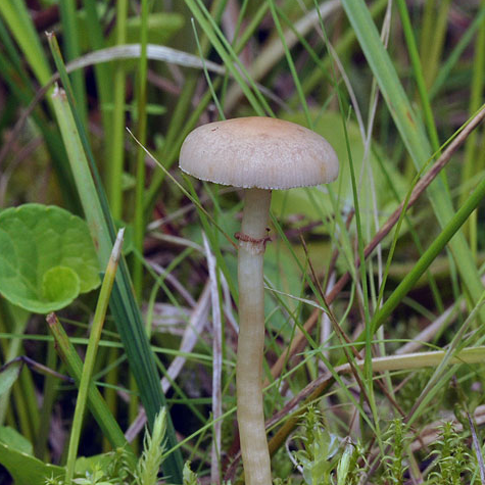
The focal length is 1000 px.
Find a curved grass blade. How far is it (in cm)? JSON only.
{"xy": [124, 282], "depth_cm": 18.4}
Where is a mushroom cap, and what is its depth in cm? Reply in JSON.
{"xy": [258, 153], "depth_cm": 15.8}
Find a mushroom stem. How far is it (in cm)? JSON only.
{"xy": [254, 370], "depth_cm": 17.4}
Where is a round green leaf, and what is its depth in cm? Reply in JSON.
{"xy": [38, 255], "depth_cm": 21.3}
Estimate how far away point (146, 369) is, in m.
0.18
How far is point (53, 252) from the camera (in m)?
0.21
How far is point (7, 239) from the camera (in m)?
0.21
